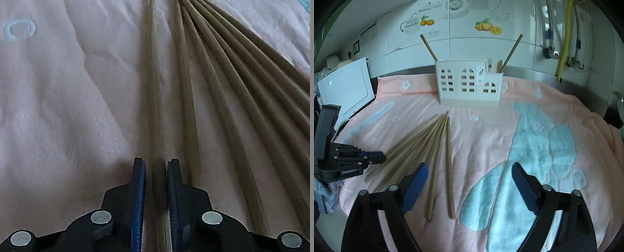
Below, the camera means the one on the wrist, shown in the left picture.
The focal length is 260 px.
distance camera to the point at (214,77) = 6.6 inches.
farther target (the point at (101,0), the pink towel at (7,103)) = The point at (101,0).
range the pink towel at (7,103) to the point at (214,77) = 5.2 inches.
the point at (109,65) distance from lens = 6.4 inches.
Euclidean distance the point at (139,70) to the point at (109,65) = 0.8 inches.
